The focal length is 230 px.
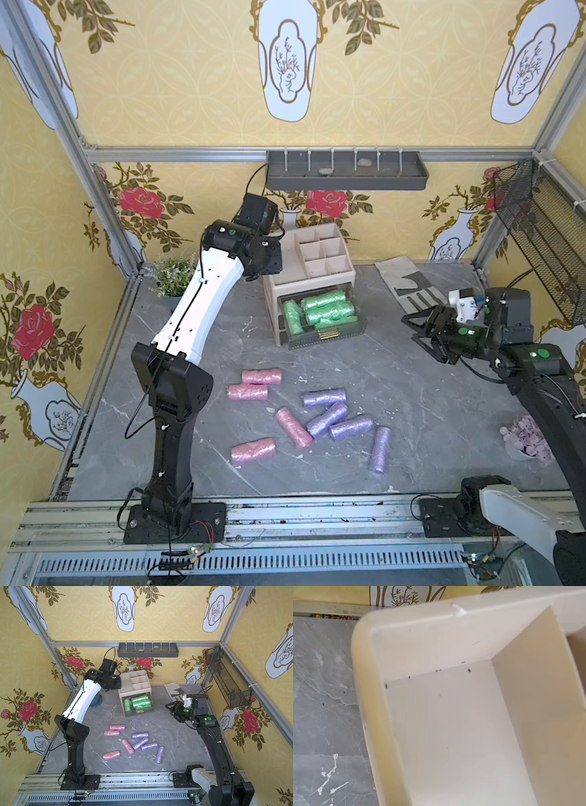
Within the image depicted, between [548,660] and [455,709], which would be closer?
[548,660]

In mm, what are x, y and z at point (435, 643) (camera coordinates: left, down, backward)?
(4, -23, -117)

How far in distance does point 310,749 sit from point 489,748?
0.901 ft

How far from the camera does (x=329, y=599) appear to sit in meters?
0.39

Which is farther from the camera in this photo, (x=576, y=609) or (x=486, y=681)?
(x=486, y=681)

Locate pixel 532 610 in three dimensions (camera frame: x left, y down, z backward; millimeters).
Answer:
(-42, -36, -124)

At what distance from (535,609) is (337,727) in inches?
11.89

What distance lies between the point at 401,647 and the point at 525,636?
7.1 cm

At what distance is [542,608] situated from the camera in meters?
0.13

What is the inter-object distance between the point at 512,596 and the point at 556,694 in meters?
0.05

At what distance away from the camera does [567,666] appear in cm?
12.2

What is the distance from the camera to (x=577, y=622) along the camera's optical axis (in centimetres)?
15.9

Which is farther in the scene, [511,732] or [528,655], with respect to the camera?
[511,732]

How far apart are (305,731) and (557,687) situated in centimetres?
32.6

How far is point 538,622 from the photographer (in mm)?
131

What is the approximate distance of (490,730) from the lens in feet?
0.54

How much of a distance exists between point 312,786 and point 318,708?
0.11 m

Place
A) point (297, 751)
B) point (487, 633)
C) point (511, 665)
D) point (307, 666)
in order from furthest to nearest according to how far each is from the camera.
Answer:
point (307, 666)
point (297, 751)
point (511, 665)
point (487, 633)

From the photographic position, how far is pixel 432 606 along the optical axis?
0.322 feet

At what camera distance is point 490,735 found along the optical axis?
0.541 feet

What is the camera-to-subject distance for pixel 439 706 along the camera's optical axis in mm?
157

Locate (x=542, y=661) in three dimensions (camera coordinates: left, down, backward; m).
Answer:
(-0.051, -0.015, -0.134)

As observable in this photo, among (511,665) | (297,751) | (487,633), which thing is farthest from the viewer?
(297,751)
